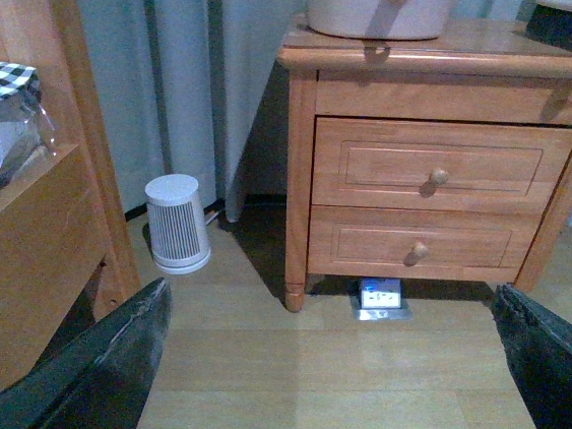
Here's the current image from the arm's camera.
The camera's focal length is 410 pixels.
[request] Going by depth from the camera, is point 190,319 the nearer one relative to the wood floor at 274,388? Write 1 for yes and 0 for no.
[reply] 0
